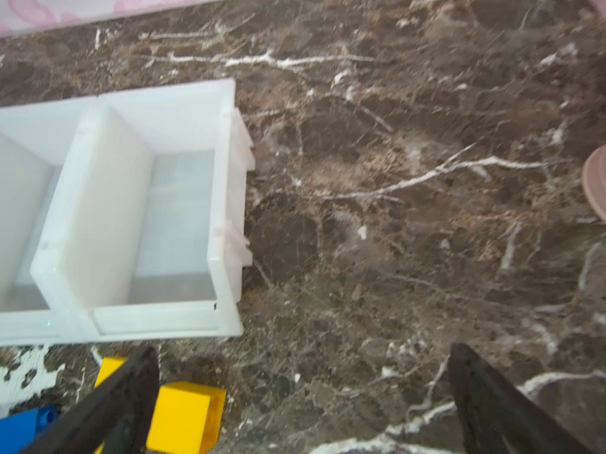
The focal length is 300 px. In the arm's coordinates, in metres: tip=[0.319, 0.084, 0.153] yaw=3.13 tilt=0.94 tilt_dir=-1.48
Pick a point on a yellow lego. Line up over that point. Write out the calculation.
Yellow lego: pixel (183, 432)
Spot straight below the gripper: (326, 355)
Offset right in the picture ≈ -0.089 m
Offset up in the picture ≈ -0.039 m
Picture right, in the arm's axes = (cos(yaw), sin(yaw)) = (cos(3.13), sin(3.13)) = (-1.000, 0.012)
Picture up, in the arm's axes = (-sin(yaw), cos(yaw)) = (-0.012, -1.000)
Move = offset right × picture right + offset up × picture up = -0.089 × (-1.000, 0.012) + (-0.039) × (-0.012, -1.000) = (0.089, 0.038) m
Target = tip + move = (0.319, 0.084) + (0.089, 0.038) = (0.408, 0.122) m
Length of the move = √(0.089² + 0.038²) = 0.097 m
Already lined up (within 0.02 m)? 0.097 ≥ 0.02, so no
